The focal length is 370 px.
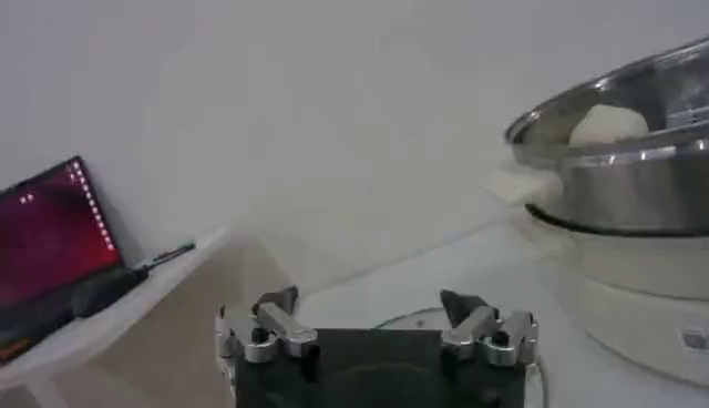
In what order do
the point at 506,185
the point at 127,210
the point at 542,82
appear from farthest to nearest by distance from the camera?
the point at 127,210 > the point at 542,82 > the point at 506,185

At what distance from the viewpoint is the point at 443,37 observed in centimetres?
61.4

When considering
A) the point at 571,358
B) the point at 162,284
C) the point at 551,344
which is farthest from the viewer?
the point at 162,284

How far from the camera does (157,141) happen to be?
2.395ft

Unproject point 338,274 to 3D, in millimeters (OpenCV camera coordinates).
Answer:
(-29, 148, 776)

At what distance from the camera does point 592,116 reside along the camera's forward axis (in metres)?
0.412

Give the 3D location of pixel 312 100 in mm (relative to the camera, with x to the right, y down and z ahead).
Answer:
(-72, -192, 673)

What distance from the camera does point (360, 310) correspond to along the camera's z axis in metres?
0.637

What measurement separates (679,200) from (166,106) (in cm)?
76.6

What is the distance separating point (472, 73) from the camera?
62.6 centimetres

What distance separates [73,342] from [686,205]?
597 millimetres

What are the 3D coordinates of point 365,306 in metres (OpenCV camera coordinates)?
(0.023, 0.180, 0.645)

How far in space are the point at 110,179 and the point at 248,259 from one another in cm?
33.5

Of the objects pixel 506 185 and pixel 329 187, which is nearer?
pixel 506 185

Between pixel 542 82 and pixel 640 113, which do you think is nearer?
pixel 640 113

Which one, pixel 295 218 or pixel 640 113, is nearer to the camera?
pixel 640 113

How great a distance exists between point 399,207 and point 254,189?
0.962 feet

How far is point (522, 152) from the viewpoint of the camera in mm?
328

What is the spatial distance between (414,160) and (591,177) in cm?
42.7

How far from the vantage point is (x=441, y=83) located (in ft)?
2.093

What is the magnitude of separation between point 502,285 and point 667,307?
253 mm

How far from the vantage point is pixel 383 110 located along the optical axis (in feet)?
2.178

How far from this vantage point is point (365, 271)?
763 millimetres
